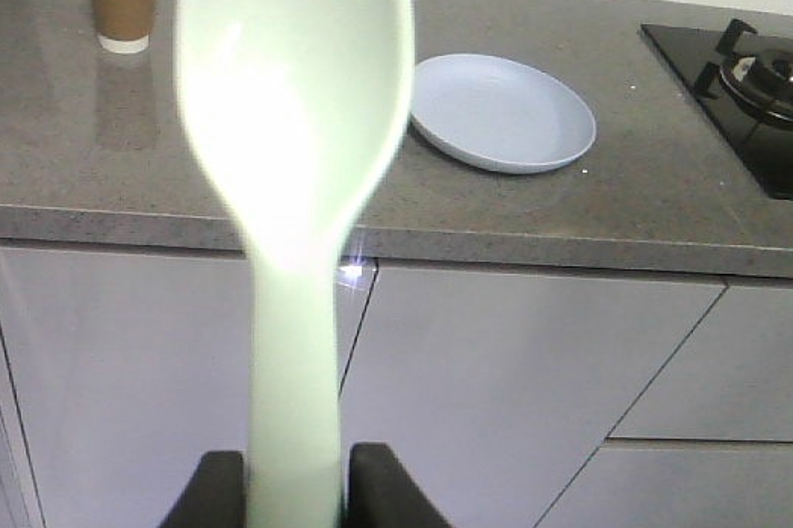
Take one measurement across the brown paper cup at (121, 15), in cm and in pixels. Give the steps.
True size ≈ 6.7 cm
Endpoints: (94, 15), (153, 15)
Size in pixels = 153 - 94 = 59 px
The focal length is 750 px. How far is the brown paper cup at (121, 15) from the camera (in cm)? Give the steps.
Distance = focal length × true size / size in pixels = 750 × 6.7 / 59 = 85.2 cm
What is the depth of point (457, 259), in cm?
78.6
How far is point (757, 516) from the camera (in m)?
1.345
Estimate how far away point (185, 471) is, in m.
1.056
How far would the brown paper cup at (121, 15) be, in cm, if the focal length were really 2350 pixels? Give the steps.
Distance = focal length × true size / size in pixels = 2350 × 6.7 / 59 = 266.9 cm
